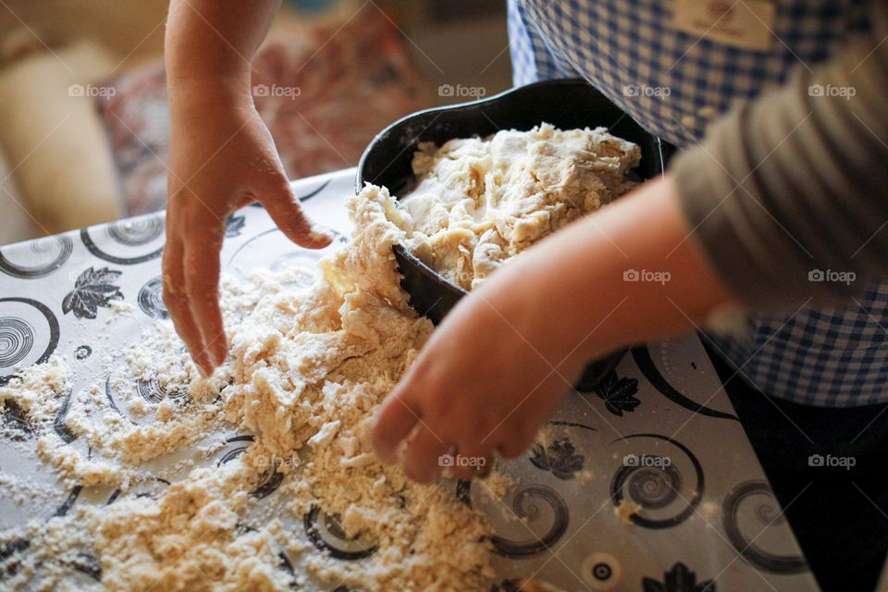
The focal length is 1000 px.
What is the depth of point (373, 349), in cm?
70.9
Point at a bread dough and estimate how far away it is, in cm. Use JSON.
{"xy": [506, 195], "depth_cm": 72.8}
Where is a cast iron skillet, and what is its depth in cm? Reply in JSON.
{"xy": [484, 123], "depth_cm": 80.1}
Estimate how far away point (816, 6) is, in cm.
54.9
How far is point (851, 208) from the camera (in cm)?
47.2
